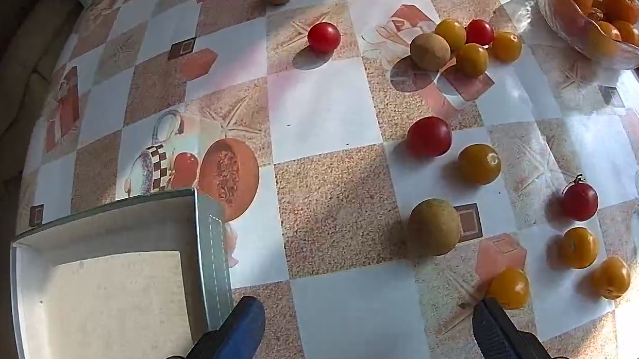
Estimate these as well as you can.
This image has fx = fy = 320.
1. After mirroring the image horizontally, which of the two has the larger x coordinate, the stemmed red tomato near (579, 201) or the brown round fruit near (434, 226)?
the brown round fruit
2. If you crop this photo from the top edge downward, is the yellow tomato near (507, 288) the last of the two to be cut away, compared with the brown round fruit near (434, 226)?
yes
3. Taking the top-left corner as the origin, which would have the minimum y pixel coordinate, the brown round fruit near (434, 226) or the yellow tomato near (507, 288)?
the brown round fruit
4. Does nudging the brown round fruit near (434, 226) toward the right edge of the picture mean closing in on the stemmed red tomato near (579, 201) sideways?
yes
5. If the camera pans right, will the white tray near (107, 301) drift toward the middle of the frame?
no
